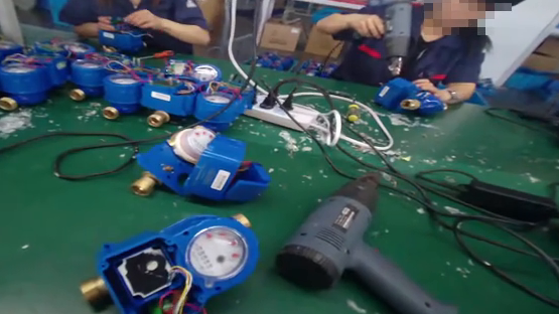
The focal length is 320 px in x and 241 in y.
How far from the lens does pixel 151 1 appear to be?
100.6 cm

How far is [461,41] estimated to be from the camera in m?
1.159

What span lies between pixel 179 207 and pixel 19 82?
0.466m

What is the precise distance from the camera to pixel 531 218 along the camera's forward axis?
620mm

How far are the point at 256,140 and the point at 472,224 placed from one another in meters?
0.396

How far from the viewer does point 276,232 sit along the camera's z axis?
43.7 cm

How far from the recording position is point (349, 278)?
1.271 feet

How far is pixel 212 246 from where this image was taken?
316 mm

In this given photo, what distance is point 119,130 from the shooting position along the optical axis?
593mm

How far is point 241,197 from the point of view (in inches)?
18.14

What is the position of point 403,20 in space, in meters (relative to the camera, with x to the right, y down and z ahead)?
(0.350, -0.533, 0.964)

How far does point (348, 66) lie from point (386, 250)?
43.66 inches

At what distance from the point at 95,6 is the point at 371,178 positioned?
111.7cm

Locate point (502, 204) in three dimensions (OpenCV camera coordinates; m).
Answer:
(0.377, 0.107, 0.628)

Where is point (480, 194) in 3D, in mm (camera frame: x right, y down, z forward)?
(343, 85, 626)

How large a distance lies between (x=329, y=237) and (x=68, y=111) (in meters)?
0.608

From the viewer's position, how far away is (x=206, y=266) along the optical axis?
0.307 meters
